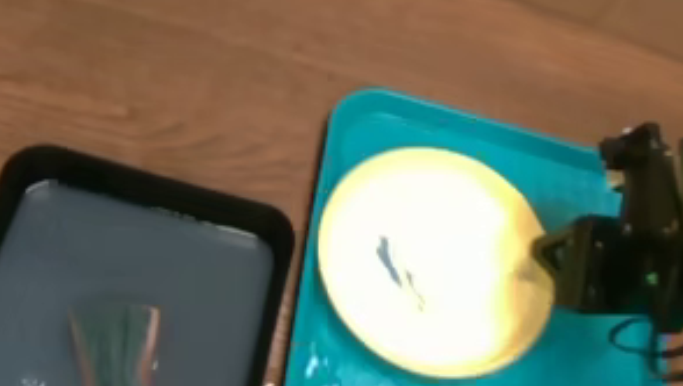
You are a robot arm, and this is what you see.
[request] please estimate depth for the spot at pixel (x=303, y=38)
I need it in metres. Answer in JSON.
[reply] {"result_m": 0.658}
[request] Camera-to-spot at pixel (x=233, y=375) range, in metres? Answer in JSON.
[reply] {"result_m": 0.503}
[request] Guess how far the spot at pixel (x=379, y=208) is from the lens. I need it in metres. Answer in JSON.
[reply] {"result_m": 0.587}
